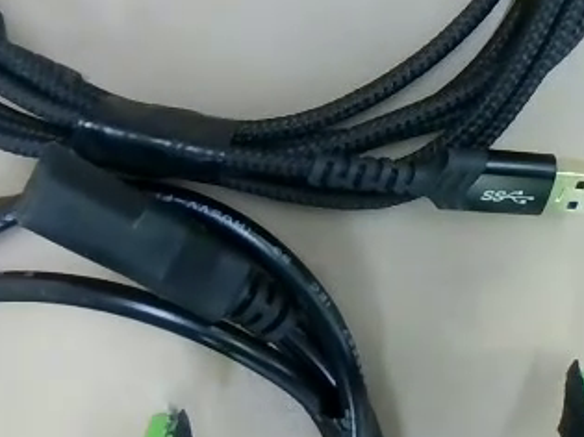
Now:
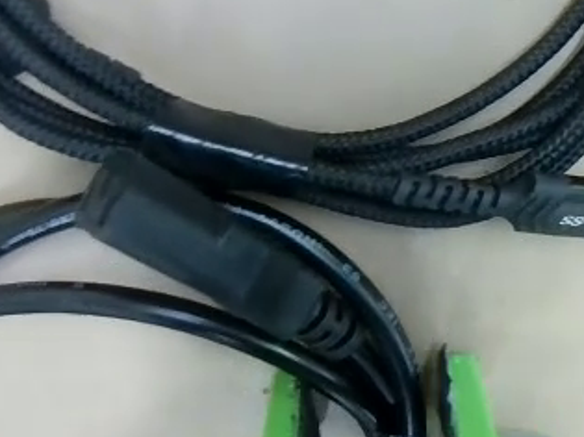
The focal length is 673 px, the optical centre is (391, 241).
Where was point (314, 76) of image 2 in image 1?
[241, 67]
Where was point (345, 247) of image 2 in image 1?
[278, 230]
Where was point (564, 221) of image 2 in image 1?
[485, 196]
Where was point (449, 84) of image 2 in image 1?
[371, 66]
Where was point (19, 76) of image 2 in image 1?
out of view
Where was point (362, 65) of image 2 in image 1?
[285, 54]
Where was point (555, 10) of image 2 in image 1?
out of view
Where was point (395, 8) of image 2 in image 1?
out of view
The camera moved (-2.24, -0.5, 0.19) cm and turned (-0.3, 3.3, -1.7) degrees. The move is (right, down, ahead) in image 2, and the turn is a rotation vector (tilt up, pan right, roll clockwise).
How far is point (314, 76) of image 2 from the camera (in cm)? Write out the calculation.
In image 1: (241, 67)
Lens distortion: too large to triangulate
Estimated depth ~ 13.0 cm
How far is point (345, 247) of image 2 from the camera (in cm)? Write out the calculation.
In image 1: (278, 230)
Lens distortion: small
Corrected for the turn = (278, 230) rotated by (0.3, -3.3, 1.7) degrees = (238, 222)
Disparity in x = 238 - 345 = -107 px
Pixels from centre = 238 - 391 = -153 px
Depth = (focal length * move right - pixels from centre * move ahead) / disparity = (673 * (-2.24) - (-153) * 0.19) / (-107) = (-1507.52 - (-29.07)) / (-107) = -1478.45 / (-107) = 13.8 cm
